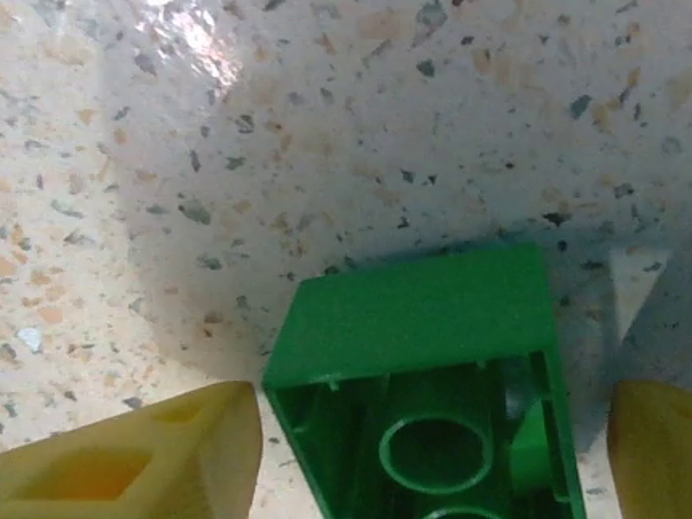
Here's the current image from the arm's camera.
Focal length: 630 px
the upturned green lego at <419, 343> lateral offset from jaws (m; positive means right)	-0.002
the upturned green lego at <419, 343> distance from lens (m)	0.069
